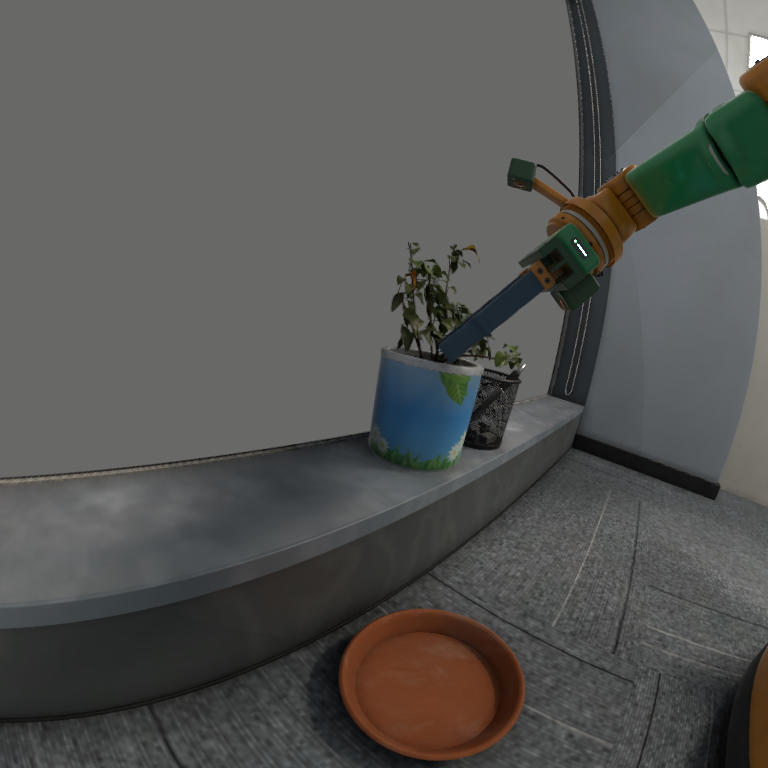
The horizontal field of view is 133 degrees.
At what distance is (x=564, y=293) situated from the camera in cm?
23.8

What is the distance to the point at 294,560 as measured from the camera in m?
0.18

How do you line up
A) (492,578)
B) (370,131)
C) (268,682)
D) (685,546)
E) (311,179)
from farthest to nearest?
(685,546) > (492,578) > (370,131) > (311,179) > (268,682)

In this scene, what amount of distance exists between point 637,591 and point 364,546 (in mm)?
395

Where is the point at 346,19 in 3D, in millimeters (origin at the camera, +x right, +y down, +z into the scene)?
(-40, -385, 194)

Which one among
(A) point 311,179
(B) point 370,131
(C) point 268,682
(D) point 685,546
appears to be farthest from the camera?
(D) point 685,546

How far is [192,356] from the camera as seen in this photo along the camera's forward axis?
0.23 metres

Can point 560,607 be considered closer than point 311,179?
No

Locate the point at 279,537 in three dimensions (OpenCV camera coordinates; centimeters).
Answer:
(-6.5, 9.6, 18.5)

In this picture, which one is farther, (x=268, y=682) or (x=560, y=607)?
(x=560, y=607)

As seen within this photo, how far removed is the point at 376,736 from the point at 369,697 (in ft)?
0.16

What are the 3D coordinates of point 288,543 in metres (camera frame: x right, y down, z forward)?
(-0.058, 0.098, 0.181)

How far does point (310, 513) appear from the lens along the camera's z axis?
8.56 inches

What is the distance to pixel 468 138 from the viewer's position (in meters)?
0.38

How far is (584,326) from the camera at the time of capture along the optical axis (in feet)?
2.82

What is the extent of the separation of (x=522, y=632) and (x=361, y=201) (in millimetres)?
467

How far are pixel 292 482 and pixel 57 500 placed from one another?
188 millimetres

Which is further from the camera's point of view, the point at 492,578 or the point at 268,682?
the point at 492,578

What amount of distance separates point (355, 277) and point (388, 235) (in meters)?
0.07

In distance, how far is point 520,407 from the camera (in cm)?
69.6

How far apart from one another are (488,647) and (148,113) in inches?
19.91

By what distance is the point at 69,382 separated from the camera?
157mm

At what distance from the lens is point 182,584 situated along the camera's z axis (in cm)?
12.8
